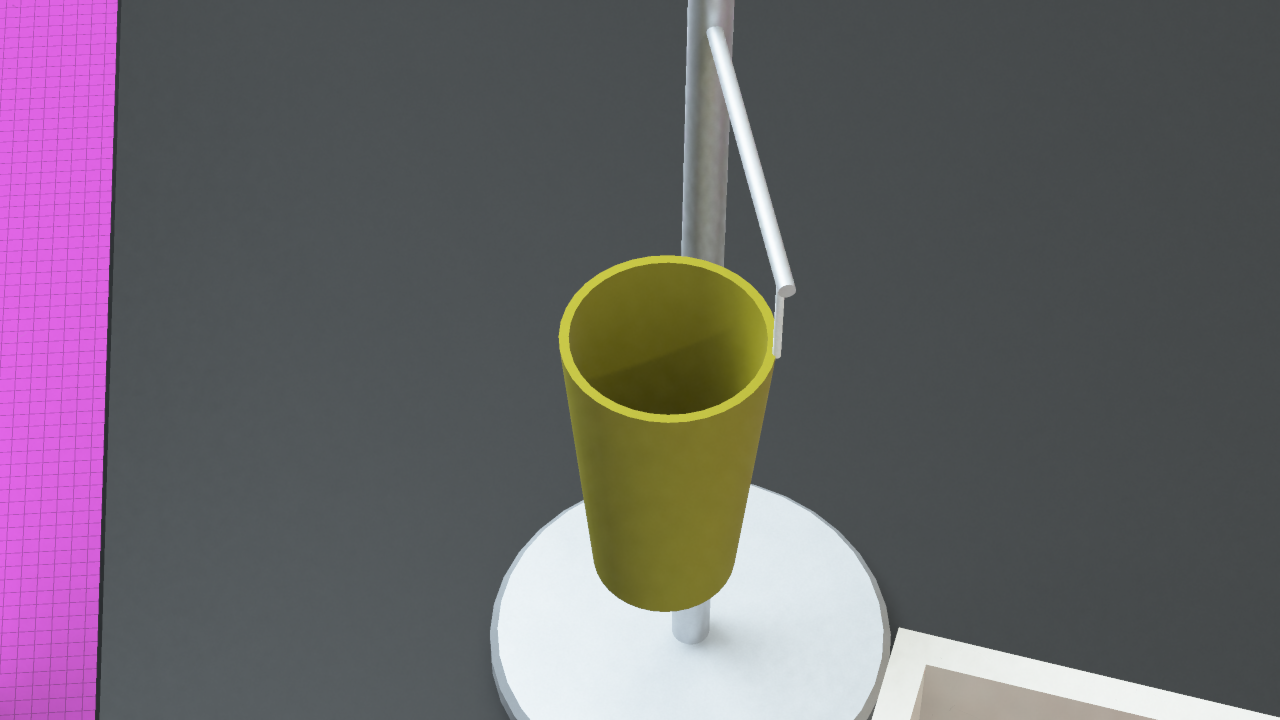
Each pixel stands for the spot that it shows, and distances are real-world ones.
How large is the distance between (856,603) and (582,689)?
0.112 meters

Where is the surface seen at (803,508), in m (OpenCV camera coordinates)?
(0.064, 0.058, 1.373)

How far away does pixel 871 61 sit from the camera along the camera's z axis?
1.551m

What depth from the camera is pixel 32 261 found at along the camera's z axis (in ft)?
8.844

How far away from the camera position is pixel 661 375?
1.098m

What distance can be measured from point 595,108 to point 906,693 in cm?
51.8

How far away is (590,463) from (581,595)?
288 millimetres

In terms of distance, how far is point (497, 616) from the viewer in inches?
52.74

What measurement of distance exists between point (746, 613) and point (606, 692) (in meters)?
0.065

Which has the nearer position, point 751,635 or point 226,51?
point 751,635

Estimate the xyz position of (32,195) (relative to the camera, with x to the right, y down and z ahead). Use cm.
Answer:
(-47.5, -12.9, 274.0)

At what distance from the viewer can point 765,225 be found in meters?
1.023

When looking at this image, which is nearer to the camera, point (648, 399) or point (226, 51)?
point (648, 399)

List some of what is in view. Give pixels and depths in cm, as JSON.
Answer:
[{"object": "cup", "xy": [660, 463], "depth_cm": 104.3}]

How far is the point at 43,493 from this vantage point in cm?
255.2

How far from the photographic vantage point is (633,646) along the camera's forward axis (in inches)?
52.37

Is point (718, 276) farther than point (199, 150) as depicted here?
No

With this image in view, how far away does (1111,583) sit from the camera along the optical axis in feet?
4.489
